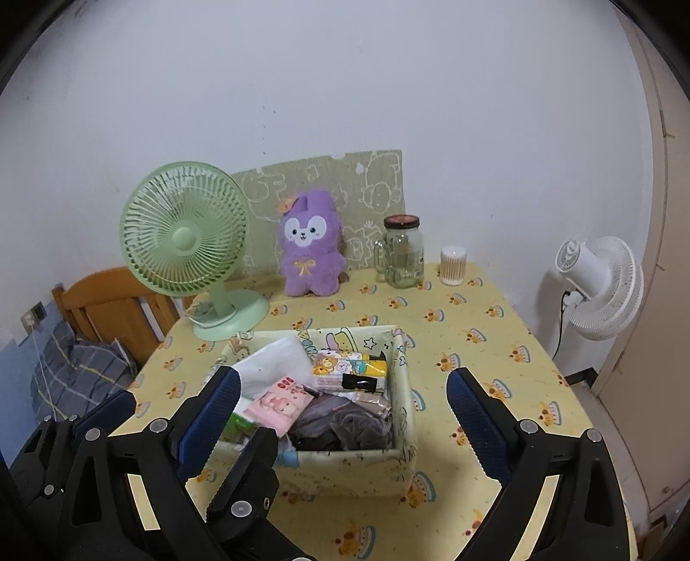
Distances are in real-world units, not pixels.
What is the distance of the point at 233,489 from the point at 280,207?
0.569 m

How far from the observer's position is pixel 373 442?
0.699 feet

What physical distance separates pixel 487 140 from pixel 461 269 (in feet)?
1.075

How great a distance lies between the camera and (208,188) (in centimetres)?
33.2

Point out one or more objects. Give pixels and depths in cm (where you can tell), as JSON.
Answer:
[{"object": "white floor fan", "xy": [604, 294]}, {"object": "plain white wall", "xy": [345, 86], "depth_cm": 44.3}, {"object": "wooden bed headboard", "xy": [112, 311]}, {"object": "fabric basket", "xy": [399, 458], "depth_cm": 15.3}]

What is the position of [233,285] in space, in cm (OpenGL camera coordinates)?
(-28.3, 2.6, -64.7)

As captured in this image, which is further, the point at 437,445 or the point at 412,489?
the point at 437,445

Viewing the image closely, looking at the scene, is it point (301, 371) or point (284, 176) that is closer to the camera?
point (301, 371)

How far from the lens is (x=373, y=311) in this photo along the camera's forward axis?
0.484 m

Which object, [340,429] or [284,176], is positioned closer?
[340,429]

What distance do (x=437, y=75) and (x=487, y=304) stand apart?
0.513m

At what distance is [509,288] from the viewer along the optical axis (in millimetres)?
667

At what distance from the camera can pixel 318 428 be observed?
0.746 feet

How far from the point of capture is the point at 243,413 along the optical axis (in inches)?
7.95

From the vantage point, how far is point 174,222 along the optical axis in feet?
1.046

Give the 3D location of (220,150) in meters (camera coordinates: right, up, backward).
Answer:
(-0.288, 0.341, -0.511)

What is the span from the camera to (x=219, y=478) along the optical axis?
222 mm

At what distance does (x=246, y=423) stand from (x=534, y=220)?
2.536 feet
